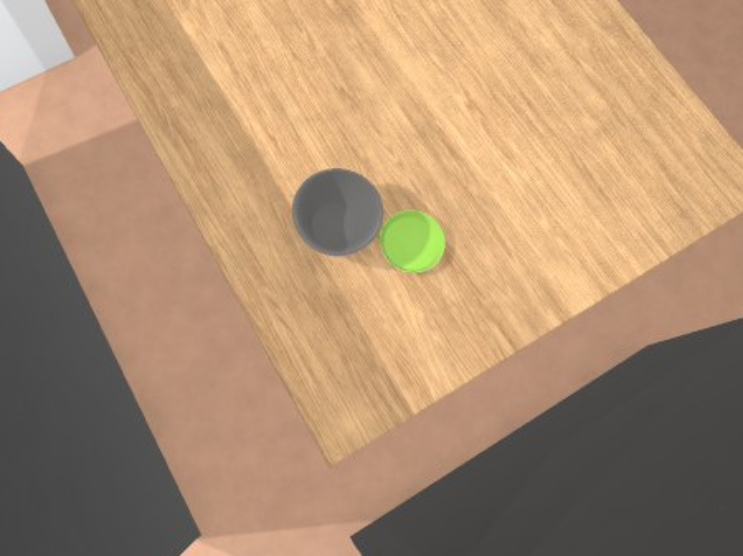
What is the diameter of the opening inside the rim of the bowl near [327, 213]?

135 millimetres

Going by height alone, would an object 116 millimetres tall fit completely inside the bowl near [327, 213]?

No

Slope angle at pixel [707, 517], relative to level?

90°

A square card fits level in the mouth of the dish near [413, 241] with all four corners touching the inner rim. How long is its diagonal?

103 millimetres

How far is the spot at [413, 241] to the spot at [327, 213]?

148 millimetres

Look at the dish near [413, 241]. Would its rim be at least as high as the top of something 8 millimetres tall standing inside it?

Yes

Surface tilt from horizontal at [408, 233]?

0°

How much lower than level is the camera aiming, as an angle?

75°

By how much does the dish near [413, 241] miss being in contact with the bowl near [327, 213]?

22 millimetres

